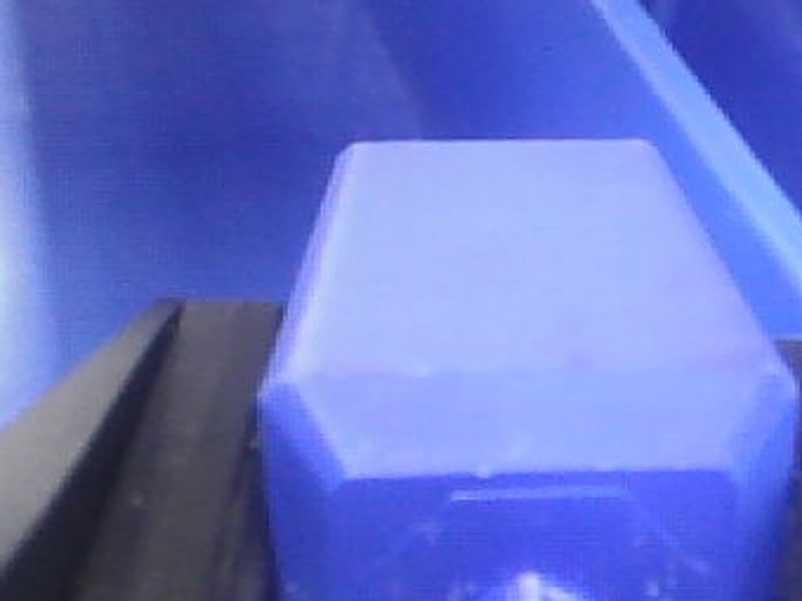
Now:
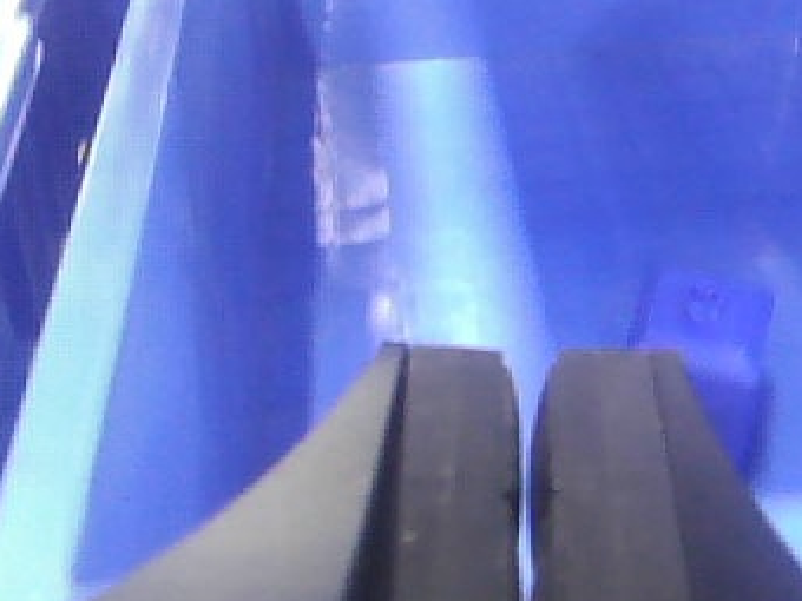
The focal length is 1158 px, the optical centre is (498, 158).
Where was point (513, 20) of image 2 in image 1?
out of view
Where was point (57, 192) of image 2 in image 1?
out of view
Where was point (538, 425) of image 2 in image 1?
on the gripper
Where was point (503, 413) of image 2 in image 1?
on the gripper
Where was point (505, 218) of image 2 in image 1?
[18, 156]
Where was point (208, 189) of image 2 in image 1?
out of view
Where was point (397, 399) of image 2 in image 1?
on the gripper
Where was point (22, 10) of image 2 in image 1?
out of view
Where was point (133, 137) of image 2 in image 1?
out of view
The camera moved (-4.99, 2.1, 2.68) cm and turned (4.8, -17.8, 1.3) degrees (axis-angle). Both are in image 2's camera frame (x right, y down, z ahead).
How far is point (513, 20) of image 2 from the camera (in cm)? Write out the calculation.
Same point in image 1: out of view, so can't triangulate
Depth by eye ≈ 66.0 cm
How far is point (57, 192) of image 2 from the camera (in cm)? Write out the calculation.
Same point in image 1: out of view, so can't triangulate
Depth by eye ≈ 40.2 cm
